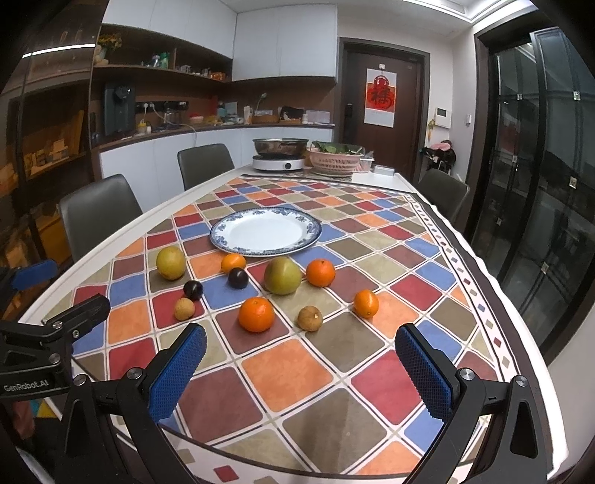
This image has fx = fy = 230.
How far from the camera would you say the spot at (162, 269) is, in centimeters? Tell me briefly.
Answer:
Measured from the camera, the spot at (162, 269) is 29.2 cm away.
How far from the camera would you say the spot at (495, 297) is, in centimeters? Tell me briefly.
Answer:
Measured from the camera, the spot at (495, 297) is 29.8 cm away.
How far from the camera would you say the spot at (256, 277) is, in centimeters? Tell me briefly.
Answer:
Measured from the camera, the spot at (256, 277) is 33.4 cm away.
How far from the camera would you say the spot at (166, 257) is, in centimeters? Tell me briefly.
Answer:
Measured from the camera, the spot at (166, 257) is 29.4 cm away.
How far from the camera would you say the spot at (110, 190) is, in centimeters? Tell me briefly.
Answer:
Measured from the camera, the spot at (110, 190) is 69.7 cm away.
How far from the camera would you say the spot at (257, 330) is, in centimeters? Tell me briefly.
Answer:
Measured from the camera, the spot at (257, 330) is 23.5 cm away.
